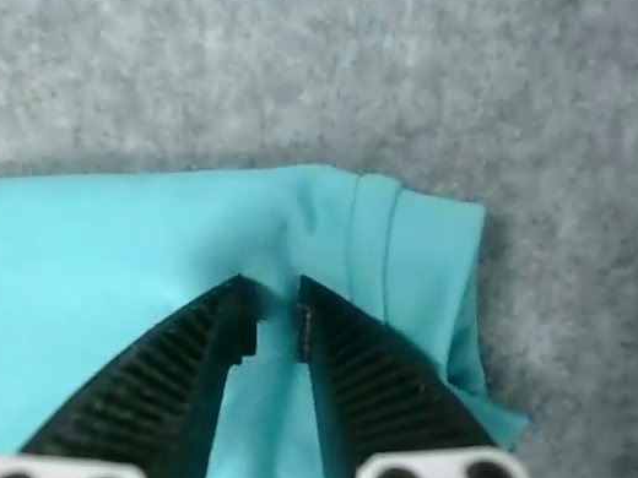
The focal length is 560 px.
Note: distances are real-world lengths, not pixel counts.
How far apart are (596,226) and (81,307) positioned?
4.32 inches

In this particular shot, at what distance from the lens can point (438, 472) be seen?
7.7cm

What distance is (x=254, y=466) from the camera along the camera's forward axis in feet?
0.413

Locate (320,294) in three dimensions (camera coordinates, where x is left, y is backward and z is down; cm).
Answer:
(0.0, -11.6, 1.2)

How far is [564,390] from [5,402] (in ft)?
0.411

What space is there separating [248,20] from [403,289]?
6.3cm

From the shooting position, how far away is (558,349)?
12.6 cm

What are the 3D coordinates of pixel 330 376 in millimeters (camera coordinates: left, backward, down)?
(-2, -99, 24)

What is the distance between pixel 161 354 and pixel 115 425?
0.017m

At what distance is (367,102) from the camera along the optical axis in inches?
4.38

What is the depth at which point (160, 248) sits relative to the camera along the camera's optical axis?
116 millimetres

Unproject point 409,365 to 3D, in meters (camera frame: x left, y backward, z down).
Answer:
(-0.016, -0.099, 0.022)

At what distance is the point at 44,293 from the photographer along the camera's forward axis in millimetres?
119

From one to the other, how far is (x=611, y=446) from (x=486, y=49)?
94 millimetres

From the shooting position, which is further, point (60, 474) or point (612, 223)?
point (612, 223)

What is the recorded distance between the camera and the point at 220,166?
0.116 m

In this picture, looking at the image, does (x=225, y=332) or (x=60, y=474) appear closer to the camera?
(x=60, y=474)

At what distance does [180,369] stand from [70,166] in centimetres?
5.2

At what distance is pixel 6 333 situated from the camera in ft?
0.397

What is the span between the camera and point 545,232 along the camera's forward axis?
11.8 centimetres

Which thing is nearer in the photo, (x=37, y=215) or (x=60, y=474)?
(x=60, y=474)
